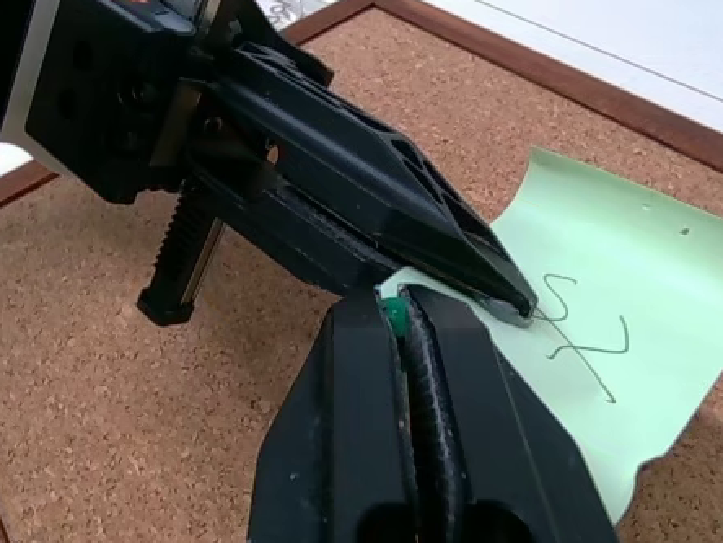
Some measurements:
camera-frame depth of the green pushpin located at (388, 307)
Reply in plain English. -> Estimated at 0.094 meters.
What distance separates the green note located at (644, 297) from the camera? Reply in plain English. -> Around 0.125 meters.
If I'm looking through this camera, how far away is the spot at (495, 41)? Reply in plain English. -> Around 0.302 meters.
